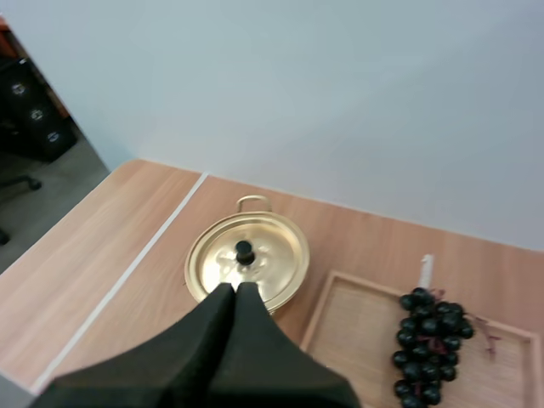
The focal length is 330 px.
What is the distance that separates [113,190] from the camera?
0.69 m

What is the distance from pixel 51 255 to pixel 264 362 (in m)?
0.67

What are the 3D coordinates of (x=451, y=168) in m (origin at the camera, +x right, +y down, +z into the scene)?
(0.241, -0.053, 0.448)

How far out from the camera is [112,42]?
52.5 centimetres

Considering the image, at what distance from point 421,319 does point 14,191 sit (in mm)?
2258

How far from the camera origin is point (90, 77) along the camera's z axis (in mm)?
615

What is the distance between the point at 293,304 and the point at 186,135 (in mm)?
372

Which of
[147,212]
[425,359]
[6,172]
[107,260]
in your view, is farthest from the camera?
[6,172]

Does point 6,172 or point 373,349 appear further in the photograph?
point 6,172

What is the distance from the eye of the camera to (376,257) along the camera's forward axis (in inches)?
20.29

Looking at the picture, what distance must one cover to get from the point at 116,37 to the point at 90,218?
33.6cm

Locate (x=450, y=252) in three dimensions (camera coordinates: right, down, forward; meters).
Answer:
(0.270, 0.071, 0.505)

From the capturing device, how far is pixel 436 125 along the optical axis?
0.41 metres

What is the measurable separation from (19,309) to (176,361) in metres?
0.62

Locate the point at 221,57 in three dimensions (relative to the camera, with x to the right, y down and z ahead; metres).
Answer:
(-0.077, -0.213, 0.465)

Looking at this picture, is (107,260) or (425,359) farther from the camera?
(107,260)

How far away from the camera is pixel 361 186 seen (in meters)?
0.54

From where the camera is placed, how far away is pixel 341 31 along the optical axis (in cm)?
37.4

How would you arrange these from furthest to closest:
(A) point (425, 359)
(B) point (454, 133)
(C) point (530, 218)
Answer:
1. (C) point (530, 218)
2. (B) point (454, 133)
3. (A) point (425, 359)

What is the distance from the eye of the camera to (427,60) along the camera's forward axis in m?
0.36

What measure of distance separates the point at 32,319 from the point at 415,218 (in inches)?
24.76

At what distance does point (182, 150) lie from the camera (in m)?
0.67

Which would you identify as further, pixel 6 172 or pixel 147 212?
pixel 6 172
